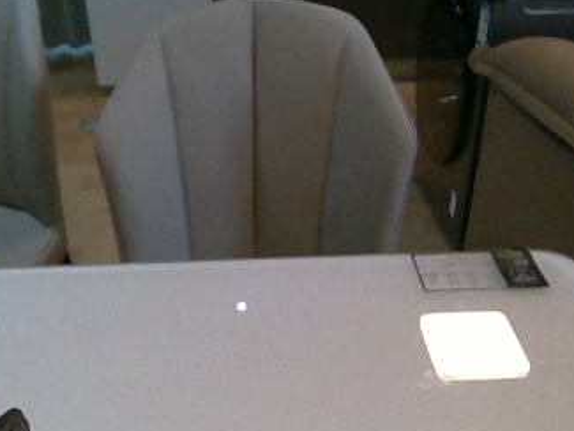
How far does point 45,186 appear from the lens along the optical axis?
1380 mm

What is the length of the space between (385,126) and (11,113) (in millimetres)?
742

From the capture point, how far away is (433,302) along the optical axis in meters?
0.761

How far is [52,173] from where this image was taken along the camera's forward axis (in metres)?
1.380

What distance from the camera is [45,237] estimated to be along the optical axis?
137.5 cm

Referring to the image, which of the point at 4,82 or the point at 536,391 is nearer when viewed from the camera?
the point at 536,391

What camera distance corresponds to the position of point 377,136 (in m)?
1.011

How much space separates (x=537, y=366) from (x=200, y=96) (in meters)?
0.606

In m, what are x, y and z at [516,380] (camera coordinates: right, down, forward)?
(0.213, 0.153, 0.647)

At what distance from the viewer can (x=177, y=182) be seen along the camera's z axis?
1.050 metres

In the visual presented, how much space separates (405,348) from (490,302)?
129 millimetres

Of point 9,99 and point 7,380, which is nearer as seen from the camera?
point 7,380

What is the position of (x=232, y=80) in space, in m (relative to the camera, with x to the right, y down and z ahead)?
(-0.080, -0.194, 1.038)

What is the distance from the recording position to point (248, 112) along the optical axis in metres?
1.051

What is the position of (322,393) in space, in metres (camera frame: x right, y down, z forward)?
(0.032, 0.162, 0.630)

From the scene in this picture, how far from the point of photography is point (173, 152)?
1038mm

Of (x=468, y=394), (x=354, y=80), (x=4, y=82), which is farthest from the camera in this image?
(x=4, y=82)

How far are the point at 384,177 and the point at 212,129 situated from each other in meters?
0.258

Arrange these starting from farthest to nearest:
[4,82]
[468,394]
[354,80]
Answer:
[4,82] → [354,80] → [468,394]

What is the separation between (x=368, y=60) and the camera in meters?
1.024

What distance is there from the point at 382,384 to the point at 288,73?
540 mm

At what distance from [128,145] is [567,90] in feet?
3.127
